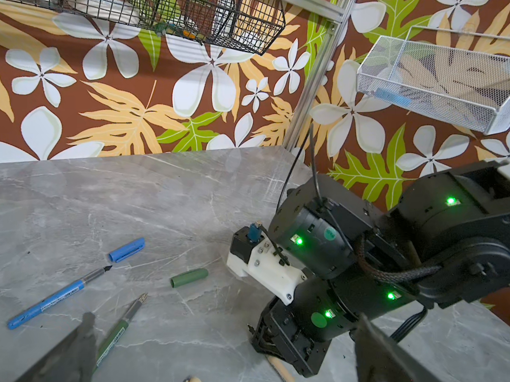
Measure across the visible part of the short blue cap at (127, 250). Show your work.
True size ≈ 5.6 cm
Edges: (109, 259), (144, 242)
Apparent size = √((144 - 109)² + (259 - 242)²) = 39 px
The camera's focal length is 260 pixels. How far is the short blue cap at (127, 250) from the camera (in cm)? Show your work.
Depth = focal length × true size / apparent size = 260 × 5.6 / 39 = 37.3 cm
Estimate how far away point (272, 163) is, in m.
0.784
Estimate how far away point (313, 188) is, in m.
0.213
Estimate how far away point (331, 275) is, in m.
0.222
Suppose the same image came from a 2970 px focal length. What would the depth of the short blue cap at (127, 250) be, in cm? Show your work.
Depth = focal length × true size / apparent size = 2970 × 5.6 / 39 = 426.5 cm
